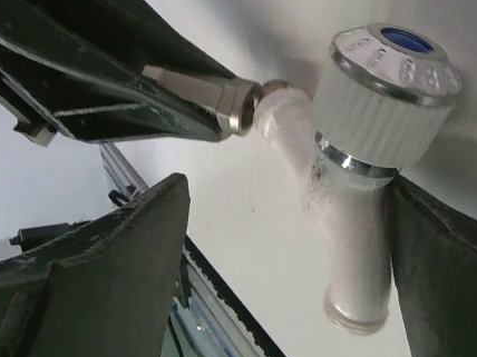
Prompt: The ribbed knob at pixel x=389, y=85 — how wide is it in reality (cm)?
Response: 3.4 cm

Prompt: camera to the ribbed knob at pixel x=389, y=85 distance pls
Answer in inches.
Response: 4.1 in

